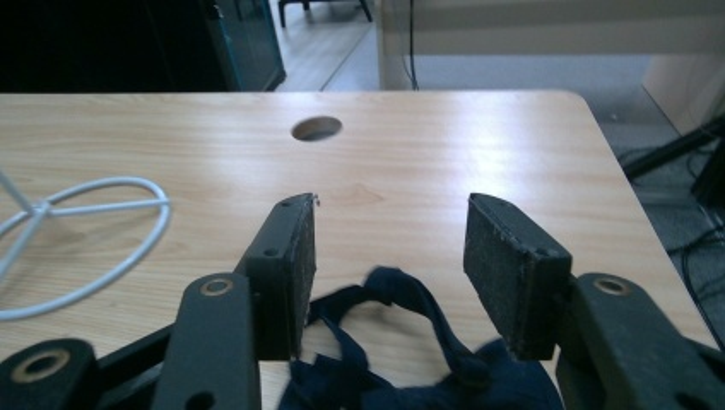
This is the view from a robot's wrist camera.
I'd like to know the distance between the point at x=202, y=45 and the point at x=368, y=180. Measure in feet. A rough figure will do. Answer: About 4 feet.
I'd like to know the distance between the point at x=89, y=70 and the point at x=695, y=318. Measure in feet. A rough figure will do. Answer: About 6 feet.
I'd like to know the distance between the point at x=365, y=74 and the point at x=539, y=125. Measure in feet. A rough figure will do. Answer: About 6 feet.
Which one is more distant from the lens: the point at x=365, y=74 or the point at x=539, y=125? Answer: The point at x=365, y=74.
